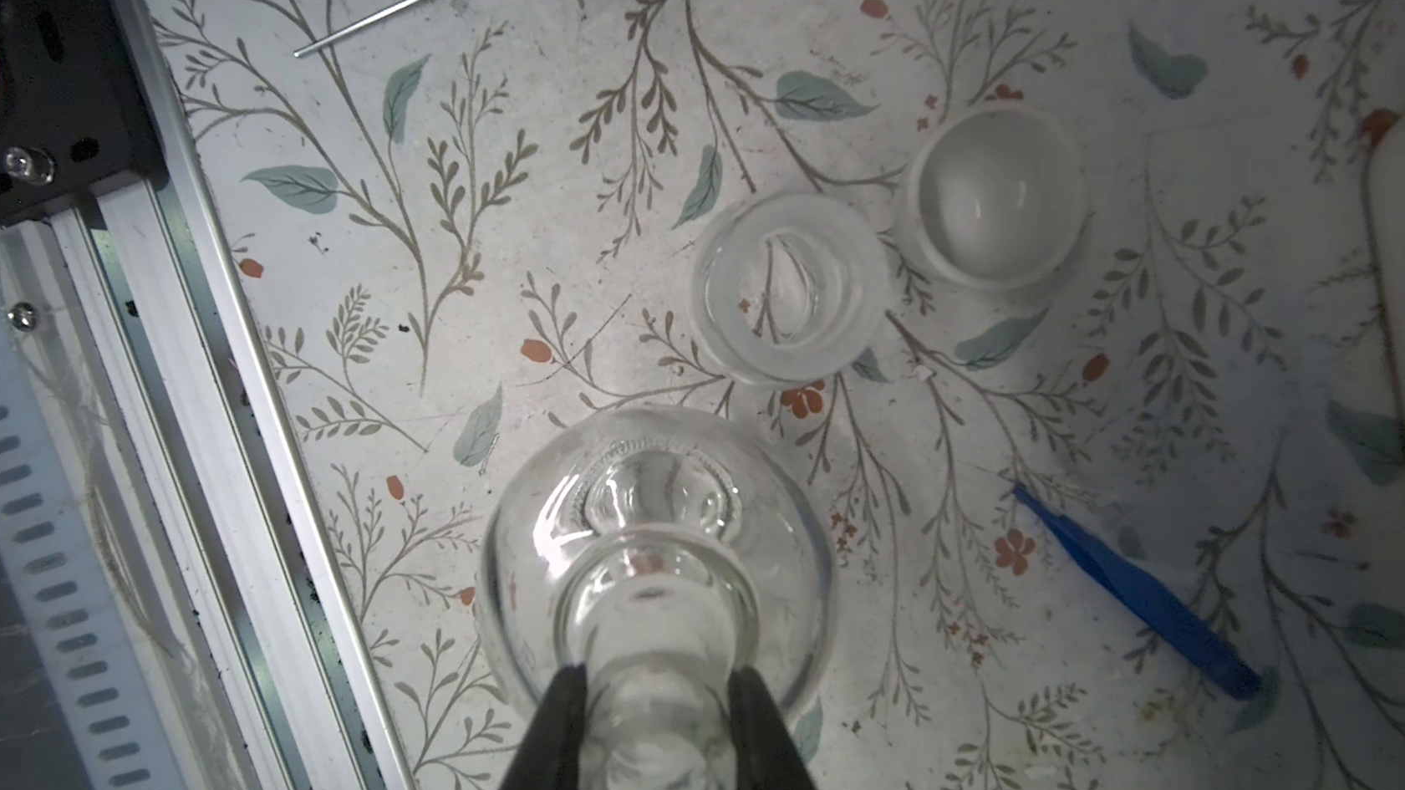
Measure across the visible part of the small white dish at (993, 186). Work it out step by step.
Physical span ≈ 4.6 cm
Edges: (915, 158), (1076, 239)
Apparent span = √((1076 - 915)² + (239 - 158)²) = 180 px
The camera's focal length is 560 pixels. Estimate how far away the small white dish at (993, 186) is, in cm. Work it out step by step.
Depth = focal length · physical span / apparent span = 560 · 4.6 / 180 = 14.3 cm
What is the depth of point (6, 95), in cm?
19.1
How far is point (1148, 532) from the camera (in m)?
0.188
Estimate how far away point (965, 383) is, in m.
0.187
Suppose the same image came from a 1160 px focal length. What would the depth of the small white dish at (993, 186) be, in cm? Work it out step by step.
Depth = focal length · physical span / apparent span = 1160 · 4.6 / 180 = 29.6 cm
